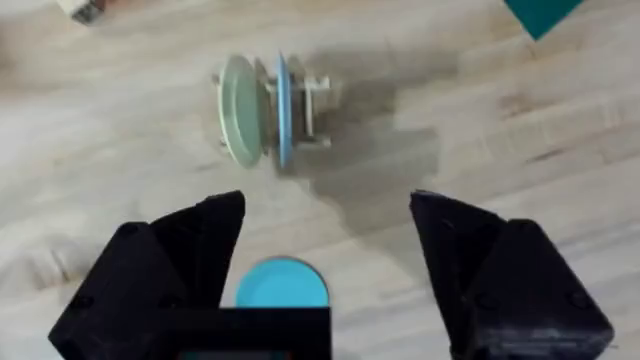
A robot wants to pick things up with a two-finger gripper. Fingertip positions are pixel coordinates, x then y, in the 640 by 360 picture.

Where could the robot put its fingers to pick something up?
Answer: [[216, 113], [270, 110]]

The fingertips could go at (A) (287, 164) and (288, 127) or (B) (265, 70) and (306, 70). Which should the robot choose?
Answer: B

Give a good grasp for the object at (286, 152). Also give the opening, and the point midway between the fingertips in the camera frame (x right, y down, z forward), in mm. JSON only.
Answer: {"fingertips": [[271, 111], [303, 111]], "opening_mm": 31, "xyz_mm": [-35, -61, 353]}

